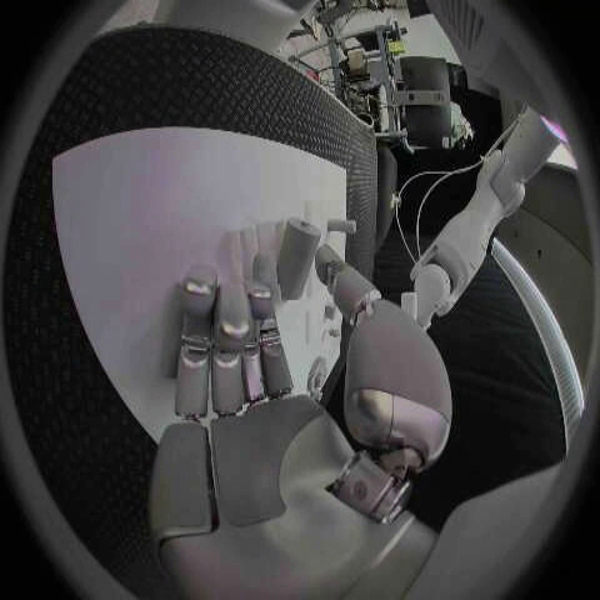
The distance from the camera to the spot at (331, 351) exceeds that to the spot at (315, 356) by seven centimetres.
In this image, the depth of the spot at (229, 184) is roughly eleven centimetres.
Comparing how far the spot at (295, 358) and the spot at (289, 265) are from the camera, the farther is the spot at (295, 358).
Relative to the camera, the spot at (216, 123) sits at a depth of nine centimetres.
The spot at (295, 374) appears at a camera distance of twenty-five centimetres.
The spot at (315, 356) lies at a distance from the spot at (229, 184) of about twenty-six centimetres.
